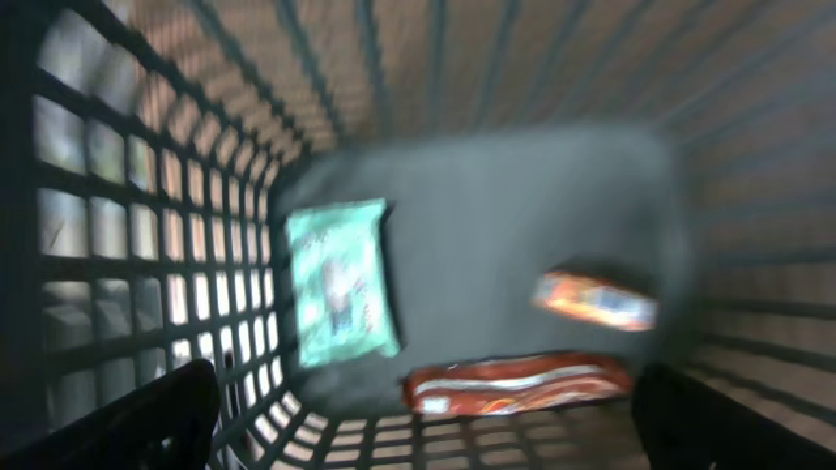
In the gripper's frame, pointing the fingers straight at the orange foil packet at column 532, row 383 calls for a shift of 3.5 in right and 7.2 in down.
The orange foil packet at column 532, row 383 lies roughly 10.7 in from the fingertips.
